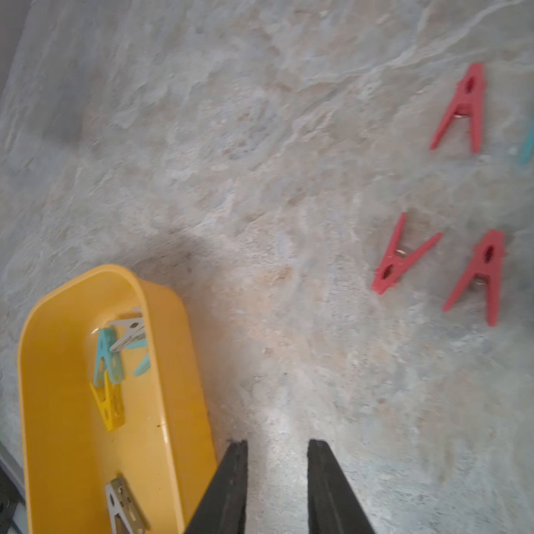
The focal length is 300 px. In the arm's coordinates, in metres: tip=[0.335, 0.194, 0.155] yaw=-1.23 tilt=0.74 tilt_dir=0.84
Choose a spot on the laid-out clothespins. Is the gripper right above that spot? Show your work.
Laid-out clothespins: pixel (484, 273)
Spot straight below the gripper: (353, 387)
Error right in the image ≈ 0.085 m
Error up in the image ≈ 0.072 m
Image right, in the arm's axes = (cos(yaw), sin(yaw)) = (cos(-1.23), sin(-1.23)) = (0.334, -0.942)
Image up, in the arm's axes = (-sin(yaw), cos(yaw)) = (0.942, 0.334)
Move = error right · image right + error up · image up = 0.085 · (0.334, -0.942) + 0.072 · (0.942, 0.334) = (0.096, -0.056) m
Goal = tip + move = (0.335, 0.194) + (0.096, -0.056) = (0.431, 0.138) m
Length of the move = √(0.096² + (-0.056)²) = 0.111 m
Lined up (within 0.02 m)? 0.111 ≥ 0.02, so no
